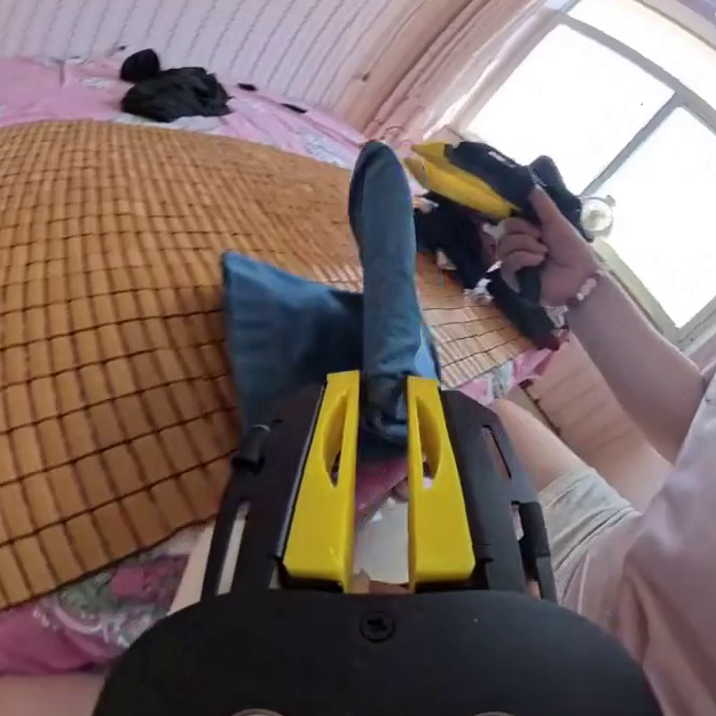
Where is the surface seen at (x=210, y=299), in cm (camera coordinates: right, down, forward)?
(-17.2, -6.8, 35.4)

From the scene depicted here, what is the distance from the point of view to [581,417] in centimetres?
171.6

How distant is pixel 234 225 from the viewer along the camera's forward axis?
0.49m

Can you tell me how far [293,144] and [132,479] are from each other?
3.638 feet

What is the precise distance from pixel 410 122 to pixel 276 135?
1402 millimetres

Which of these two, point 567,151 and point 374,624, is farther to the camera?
point 567,151

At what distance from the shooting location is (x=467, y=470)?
79 millimetres

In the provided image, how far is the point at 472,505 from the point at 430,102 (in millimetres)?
2457

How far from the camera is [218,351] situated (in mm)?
314

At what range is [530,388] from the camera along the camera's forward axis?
1.91 metres

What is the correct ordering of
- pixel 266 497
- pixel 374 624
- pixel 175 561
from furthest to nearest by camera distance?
pixel 175 561 > pixel 266 497 > pixel 374 624

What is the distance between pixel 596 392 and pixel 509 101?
204.8 centimetres

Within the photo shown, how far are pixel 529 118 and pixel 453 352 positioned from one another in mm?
2122

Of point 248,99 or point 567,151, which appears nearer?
point 248,99

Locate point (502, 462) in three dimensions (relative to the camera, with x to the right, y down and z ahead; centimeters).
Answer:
(3.9, 2.9, 8.0)

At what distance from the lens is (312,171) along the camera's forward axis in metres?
0.85

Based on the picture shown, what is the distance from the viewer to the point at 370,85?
1779mm

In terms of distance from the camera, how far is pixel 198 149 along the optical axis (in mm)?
607

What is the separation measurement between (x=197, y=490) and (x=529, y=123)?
8.245 ft

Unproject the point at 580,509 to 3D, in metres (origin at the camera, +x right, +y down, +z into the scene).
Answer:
(0.256, 0.175, 0.292)

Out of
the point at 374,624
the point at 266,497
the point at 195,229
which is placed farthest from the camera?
the point at 195,229

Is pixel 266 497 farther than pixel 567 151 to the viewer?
No

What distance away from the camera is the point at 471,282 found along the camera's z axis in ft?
2.65
